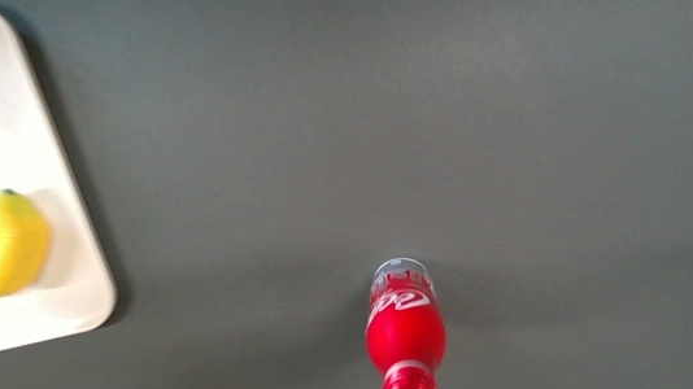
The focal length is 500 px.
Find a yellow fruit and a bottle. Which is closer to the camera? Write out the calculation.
Yellow fruit: pixel (11, 231), depth: about 36.9 cm
Bottle: pixel (406, 330), depth: about 27.8 cm
Compare the depths: 27.8 < 36.9
Closer: bottle
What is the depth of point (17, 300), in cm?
40.7
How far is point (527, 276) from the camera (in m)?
0.415
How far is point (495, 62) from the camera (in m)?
0.378
